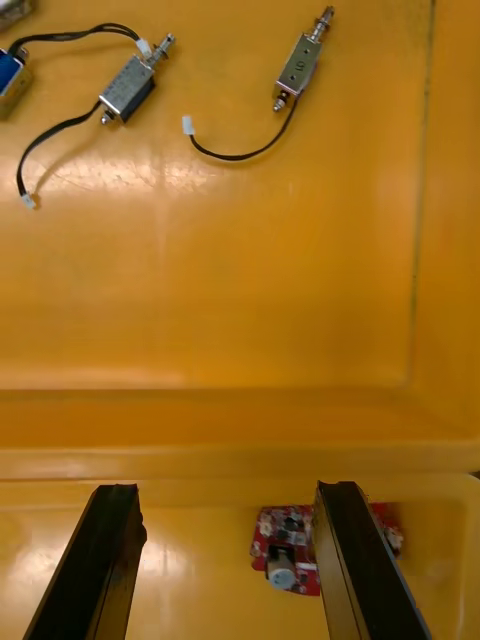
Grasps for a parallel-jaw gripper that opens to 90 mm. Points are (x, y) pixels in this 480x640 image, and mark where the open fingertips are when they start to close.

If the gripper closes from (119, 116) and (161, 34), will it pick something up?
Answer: No

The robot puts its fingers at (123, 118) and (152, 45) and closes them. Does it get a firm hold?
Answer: No

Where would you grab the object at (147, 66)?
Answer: [[101, 66], [173, 98]]

